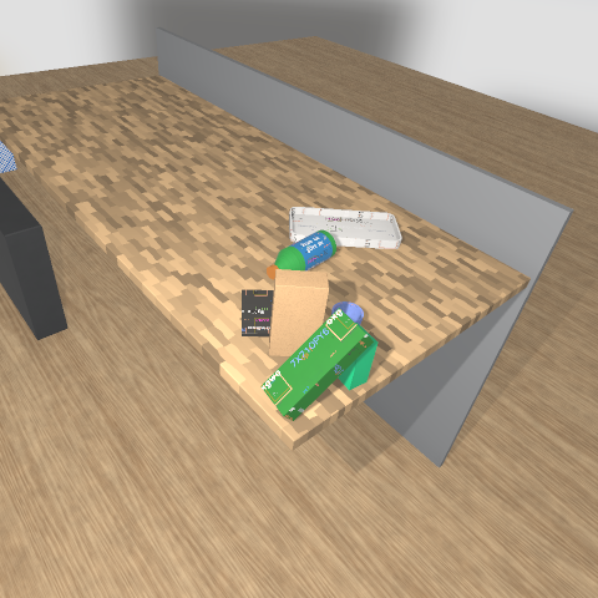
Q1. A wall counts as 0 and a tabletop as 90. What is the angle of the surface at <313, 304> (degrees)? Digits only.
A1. 0

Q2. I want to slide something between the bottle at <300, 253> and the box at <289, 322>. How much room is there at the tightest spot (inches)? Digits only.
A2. 6.2

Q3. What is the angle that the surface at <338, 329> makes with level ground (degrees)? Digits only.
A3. 39

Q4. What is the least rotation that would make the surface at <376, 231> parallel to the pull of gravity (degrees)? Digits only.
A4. 89

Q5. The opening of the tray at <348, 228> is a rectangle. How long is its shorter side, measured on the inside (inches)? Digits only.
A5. 5.2

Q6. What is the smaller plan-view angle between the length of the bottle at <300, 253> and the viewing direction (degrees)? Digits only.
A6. 38

